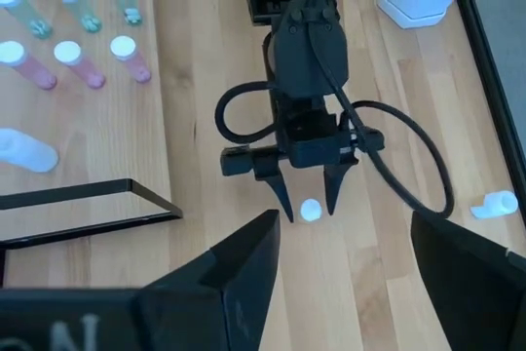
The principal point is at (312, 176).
> Express the location of the bottle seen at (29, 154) relative to the camera as a 3D vector in cm, with the axes being x right, y down, z forward.
(-29.9, -2.0, 33.1)
